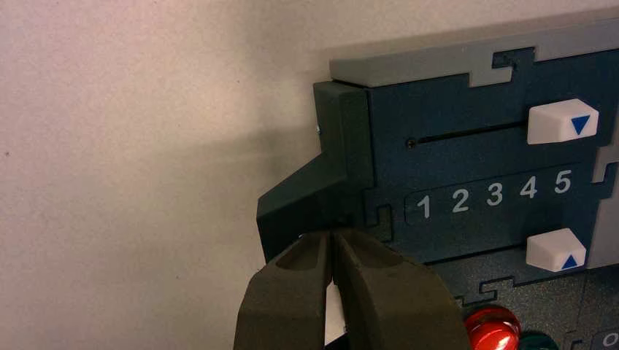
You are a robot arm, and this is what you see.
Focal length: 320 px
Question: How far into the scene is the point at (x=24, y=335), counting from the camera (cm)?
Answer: 16.5 cm

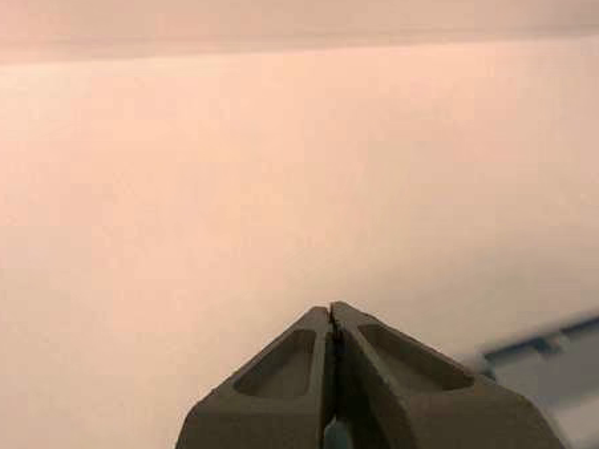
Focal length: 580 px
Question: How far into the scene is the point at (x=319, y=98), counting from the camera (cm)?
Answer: 51.2 cm

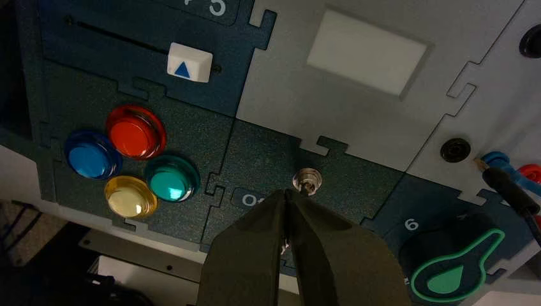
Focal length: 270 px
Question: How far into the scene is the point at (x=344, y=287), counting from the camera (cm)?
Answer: 6.9 cm

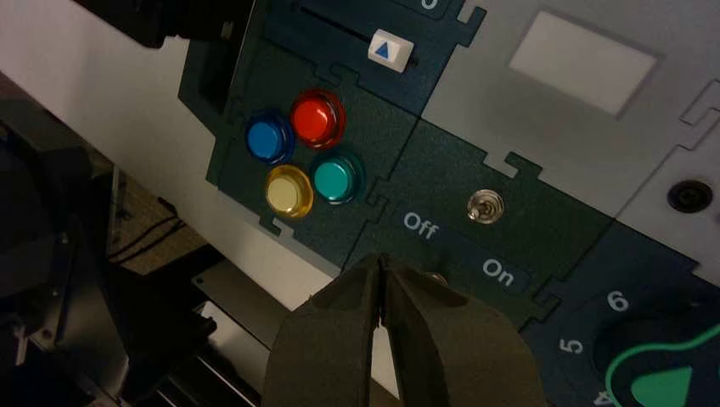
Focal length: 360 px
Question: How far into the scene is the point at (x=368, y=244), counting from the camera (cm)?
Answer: 20.9 cm

